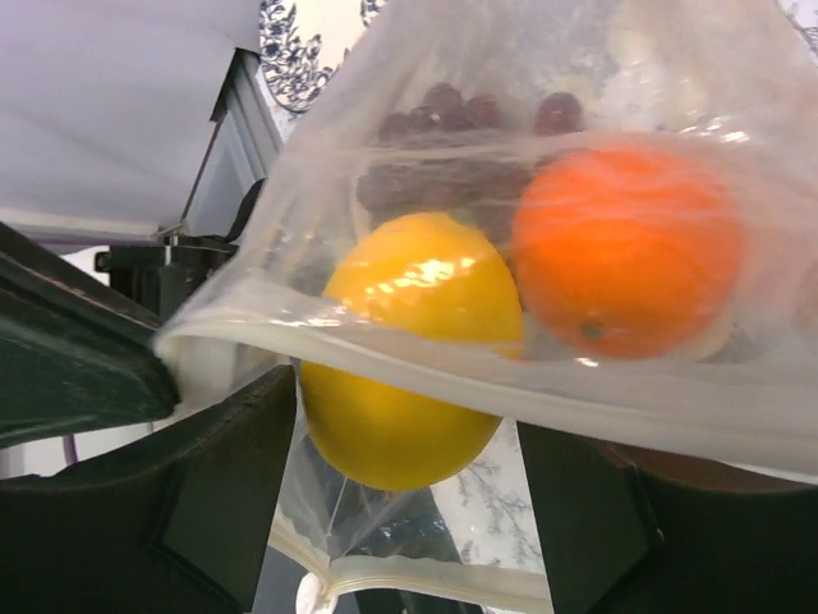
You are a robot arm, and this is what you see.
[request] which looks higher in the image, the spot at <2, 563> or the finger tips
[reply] the finger tips
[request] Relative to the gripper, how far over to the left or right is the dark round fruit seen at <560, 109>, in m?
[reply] right: 0.074 metres
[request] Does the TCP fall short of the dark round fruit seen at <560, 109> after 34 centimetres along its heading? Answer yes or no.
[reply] no
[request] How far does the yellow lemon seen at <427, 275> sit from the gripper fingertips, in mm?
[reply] about 40 millimetres
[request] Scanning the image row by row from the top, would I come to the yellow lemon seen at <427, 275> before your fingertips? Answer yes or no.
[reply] yes
